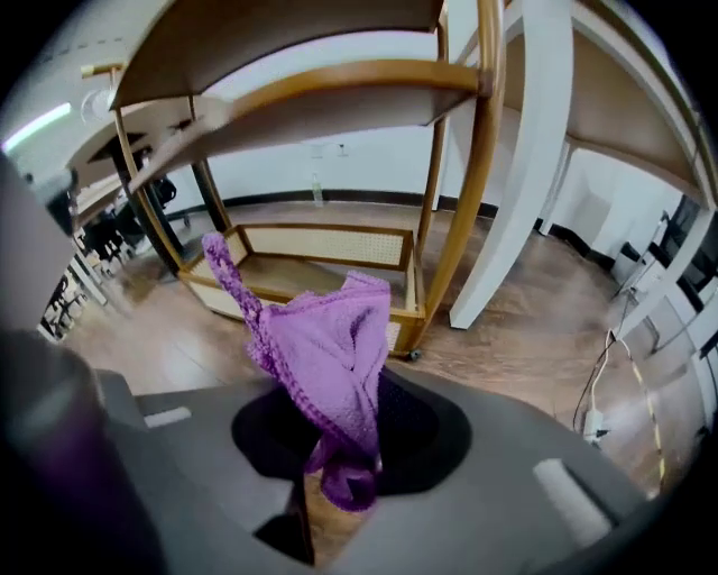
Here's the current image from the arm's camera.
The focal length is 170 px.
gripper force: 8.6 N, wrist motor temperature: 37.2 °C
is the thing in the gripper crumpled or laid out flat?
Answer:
crumpled
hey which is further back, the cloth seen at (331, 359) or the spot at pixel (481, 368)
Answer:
Of the cloth seen at (331, 359) and the spot at pixel (481, 368), the one farther from the camera is the spot at pixel (481, 368).
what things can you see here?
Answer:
purple cloth, wooden shelf rack, white table legs, power strip, bottle
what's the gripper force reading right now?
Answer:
the gripper force is reading 8.6 N.
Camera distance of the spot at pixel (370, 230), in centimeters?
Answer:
From the lens, the spot at pixel (370, 230) is about 45.3 centimetres away.
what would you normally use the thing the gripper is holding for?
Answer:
it's normally used for wiping and drying things.
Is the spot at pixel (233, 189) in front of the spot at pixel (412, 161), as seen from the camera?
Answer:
No.
